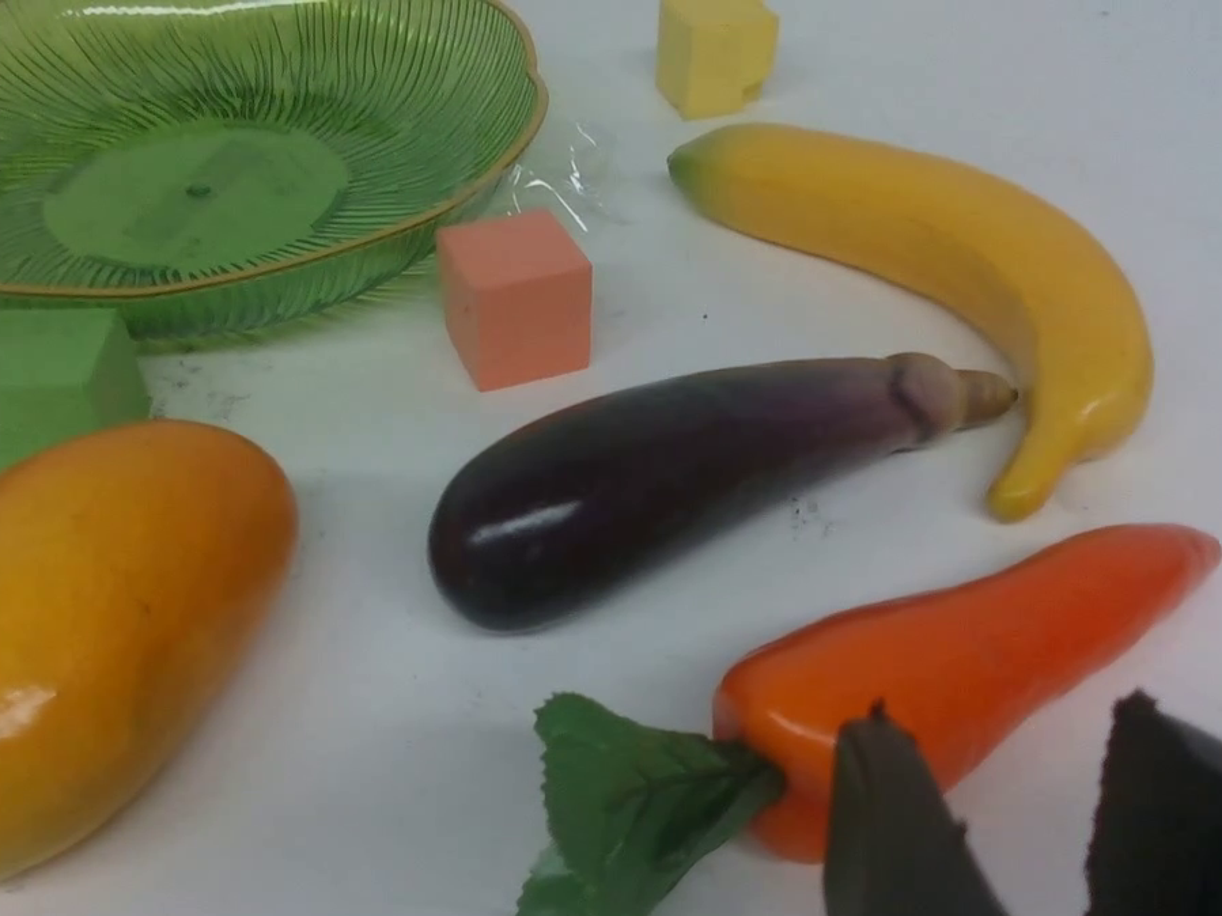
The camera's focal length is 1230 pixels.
the banana compared to the plate, nearer:
banana
the pink cube real width (cm):
4.4
distance from the pink cube at column 517, row 269 to the red-orange pepper at column 969, row 650 (cm):
15.9
distance from camera to the red-orange pepper at column 969, row 650 (cm):
23.9
